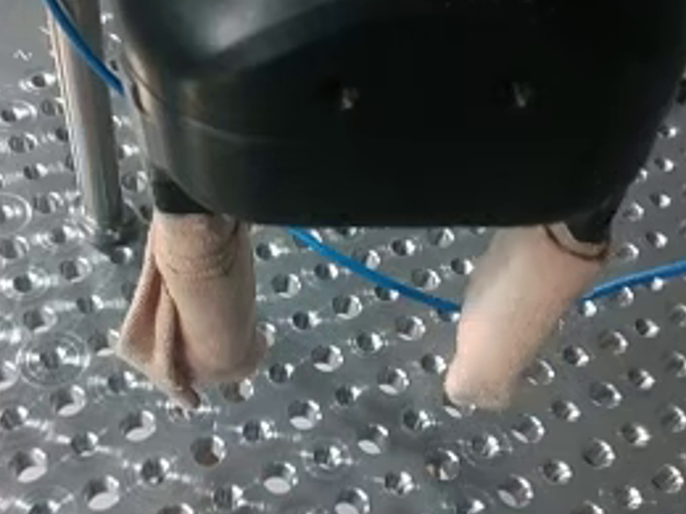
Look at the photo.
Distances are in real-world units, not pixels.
What distance is there between pixel (676, 317) and pixel (650, 457)?
Answer:
5.5cm.
Compare the depth of pixel (650, 457) and pixel (676, 317). Which is farther?
Answer:
Pixel (676, 317).
What's the depth of pixel (310, 365) in this frame?
Answer:
23.0cm.
How far away from the viewer does pixel (304, 362) sit?
Answer:
23.0cm.
the depth at pixel (156, 425)?
Answer:
21.1cm.
What's the z-distance of pixel (262, 510) from the camera?
Answer:
20.1cm.
i need the depth for pixel (83, 170)
Answer:
22.7cm.
